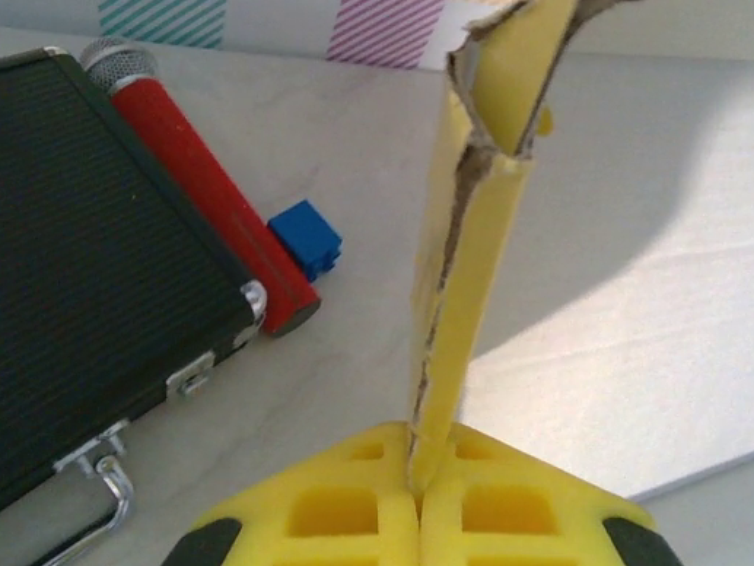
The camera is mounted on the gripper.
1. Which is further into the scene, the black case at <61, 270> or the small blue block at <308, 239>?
It would be the small blue block.
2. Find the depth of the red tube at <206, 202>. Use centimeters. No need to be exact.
34 centimeters from the camera.
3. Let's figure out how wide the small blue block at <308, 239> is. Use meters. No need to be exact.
The small blue block at <308, 239>: about 0.03 meters.
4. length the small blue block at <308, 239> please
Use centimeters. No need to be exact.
It comes to about 5 centimeters.
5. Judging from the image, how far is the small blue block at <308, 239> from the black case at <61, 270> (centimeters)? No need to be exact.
They're about 14 centimeters apart.
